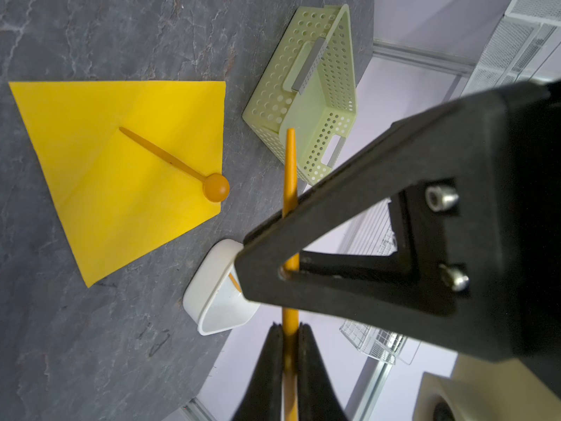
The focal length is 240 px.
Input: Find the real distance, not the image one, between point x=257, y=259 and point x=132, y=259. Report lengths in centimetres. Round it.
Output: The real-world distance between point x=257, y=259 and point x=132, y=259 is approximately 30 centimetres.
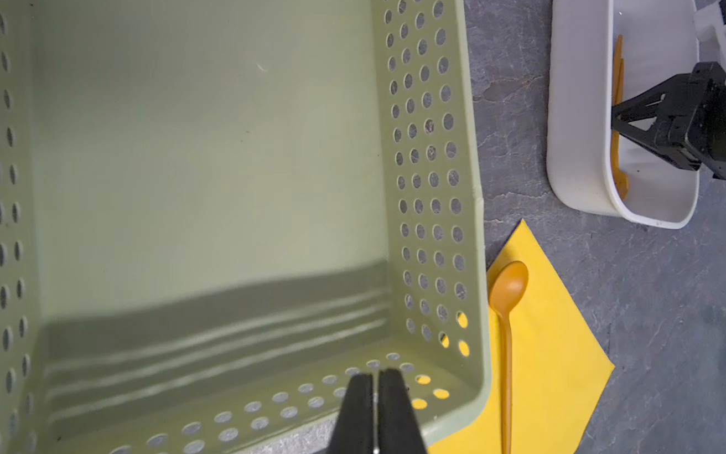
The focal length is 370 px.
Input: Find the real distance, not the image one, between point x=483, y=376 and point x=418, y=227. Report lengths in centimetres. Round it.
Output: The real-world distance between point x=483, y=376 and point x=418, y=227 is approximately 9 centimetres.
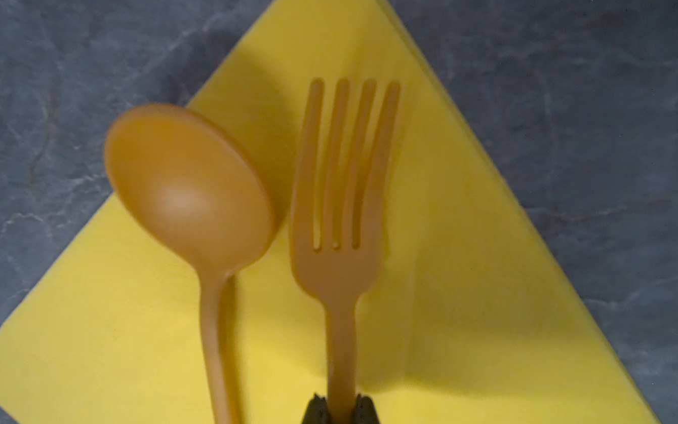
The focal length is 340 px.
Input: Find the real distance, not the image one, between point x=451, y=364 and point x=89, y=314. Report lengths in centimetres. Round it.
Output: The real-world distance between point x=451, y=364 and point x=89, y=314 is approximately 12 centimetres.
